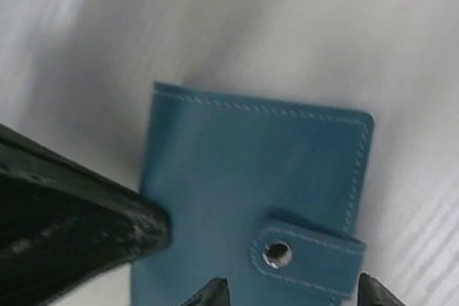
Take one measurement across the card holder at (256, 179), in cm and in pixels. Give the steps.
True size ≈ 6.8 cm
Edges: (173, 226), (364, 252)
Size in pixels = √((364 − 173)² + (252 − 226)²) = 193 px
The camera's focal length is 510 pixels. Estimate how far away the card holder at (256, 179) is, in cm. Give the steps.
Distance = focal length × true size ÷ size in pixels = 510 × 6.8 ÷ 193 = 18.0 cm
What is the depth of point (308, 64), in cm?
18.5
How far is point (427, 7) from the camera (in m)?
0.178
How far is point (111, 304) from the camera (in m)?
0.210
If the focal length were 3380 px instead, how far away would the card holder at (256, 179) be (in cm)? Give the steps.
Distance = focal length × true size ÷ size in pixels = 3380 × 6.8 ÷ 193 = 119.1 cm
